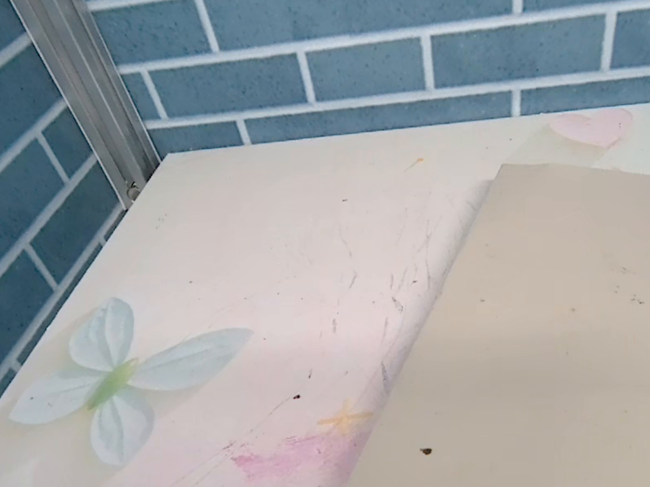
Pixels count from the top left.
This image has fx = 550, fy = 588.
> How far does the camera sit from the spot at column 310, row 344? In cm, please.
About 26.8 cm
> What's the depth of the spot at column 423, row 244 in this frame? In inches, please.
About 12.1 in
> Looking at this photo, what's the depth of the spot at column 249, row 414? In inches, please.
About 9.6 in
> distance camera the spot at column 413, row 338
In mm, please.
About 254 mm
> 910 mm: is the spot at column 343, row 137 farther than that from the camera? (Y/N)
N
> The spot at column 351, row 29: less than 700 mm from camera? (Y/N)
Y
